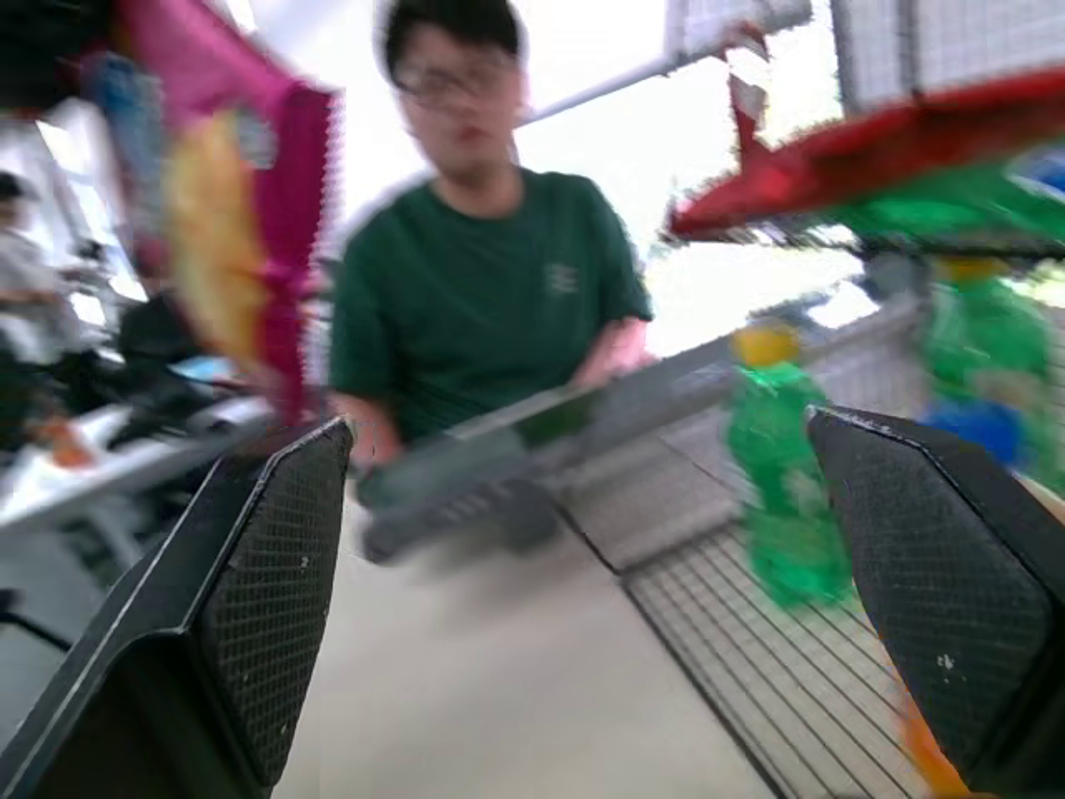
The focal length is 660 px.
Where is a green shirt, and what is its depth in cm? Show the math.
Location: (463, 315)
Edge pixels: (332, 346), (624, 234)
Apparent span = sqrt((624 - 332)^2 + (346 - 234)^2) = 313 px
Physical span: about 42.7 cm
Distance = focal length * physical span / apparent span = 660 * 42.7 / 313 = 90.0 cm
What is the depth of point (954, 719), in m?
0.07
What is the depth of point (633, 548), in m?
0.48
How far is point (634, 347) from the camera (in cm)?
92.0
